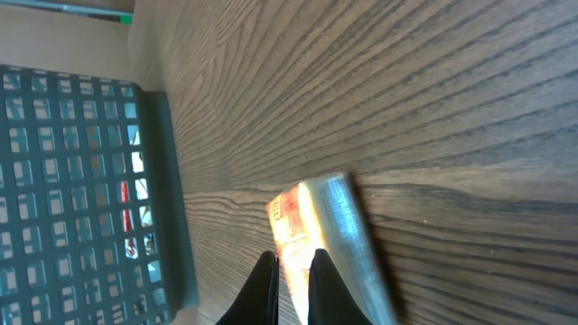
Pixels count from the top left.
<question>farther from camera: the spot at (531,204) than the spot at (249,257)?
A. Yes B. No</question>
<answer>B.</answer>
<question>The spot at (531,204) to the spot at (236,126), how far?
A. 0.352m B. 0.119m C. 0.204m</question>
<answer>C.</answer>
<question>how far away is the spot at (51,116) from the camera in this shot
A. 0.566m B. 0.337m C. 0.953m</question>
<answer>B.</answer>
<question>please estimate depth for the spot at (550,118)
A. 0.121m B. 0.079m</question>
<answer>B.</answer>
<question>Estimate depth: the spot at (236,126).
A. 0.358m B. 0.171m C. 0.517m D. 0.248m</question>
<answer>D.</answer>
<question>0.2m — is the spot at (549,196) closer than that to the camera?
A. No B. Yes</question>
<answer>B.</answer>
<question>Report the depth value at the spot at (489,103).
A. 0.091m B. 0.145m</question>
<answer>A.</answer>
